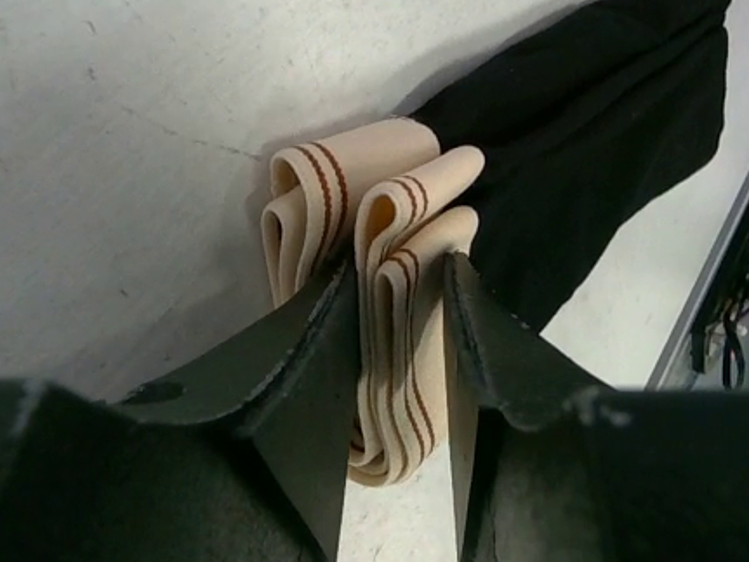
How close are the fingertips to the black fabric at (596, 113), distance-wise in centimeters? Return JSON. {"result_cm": 10.5}
